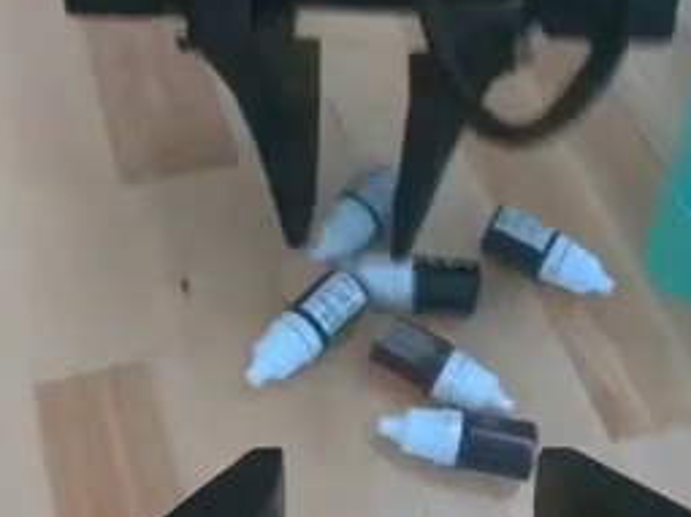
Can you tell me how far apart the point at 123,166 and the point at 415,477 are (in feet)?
0.532

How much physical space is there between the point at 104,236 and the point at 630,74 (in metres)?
0.236

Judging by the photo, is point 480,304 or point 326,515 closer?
point 326,515

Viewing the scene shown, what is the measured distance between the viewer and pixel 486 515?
0.270 meters

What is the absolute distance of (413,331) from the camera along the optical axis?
285 mm

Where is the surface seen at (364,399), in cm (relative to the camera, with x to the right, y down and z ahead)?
(0.6, 4.7, 28.9)

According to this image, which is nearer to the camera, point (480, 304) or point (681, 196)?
point (681, 196)

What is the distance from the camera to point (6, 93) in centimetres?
35.3

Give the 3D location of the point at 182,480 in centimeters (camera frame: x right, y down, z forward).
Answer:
(-5.0, 6.9, 26.7)

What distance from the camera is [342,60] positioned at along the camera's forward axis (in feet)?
1.251

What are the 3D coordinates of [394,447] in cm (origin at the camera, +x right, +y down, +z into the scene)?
(1.6, 6.1, 28.0)

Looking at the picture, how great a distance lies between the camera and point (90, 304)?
0.300 meters

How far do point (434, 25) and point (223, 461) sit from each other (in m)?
0.145

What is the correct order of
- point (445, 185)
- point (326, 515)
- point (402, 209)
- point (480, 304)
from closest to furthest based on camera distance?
point (326, 515) < point (402, 209) < point (480, 304) < point (445, 185)

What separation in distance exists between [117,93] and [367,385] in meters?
0.161

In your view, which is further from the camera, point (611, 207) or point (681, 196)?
point (611, 207)

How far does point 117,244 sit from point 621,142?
207 mm

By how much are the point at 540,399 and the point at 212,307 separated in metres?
0.116

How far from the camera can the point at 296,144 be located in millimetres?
298

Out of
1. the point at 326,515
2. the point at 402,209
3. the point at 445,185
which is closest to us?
the point at 326,515

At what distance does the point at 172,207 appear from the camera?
328 mm

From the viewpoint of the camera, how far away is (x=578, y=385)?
30.0cm

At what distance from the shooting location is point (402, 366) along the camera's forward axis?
28.2 centimetres
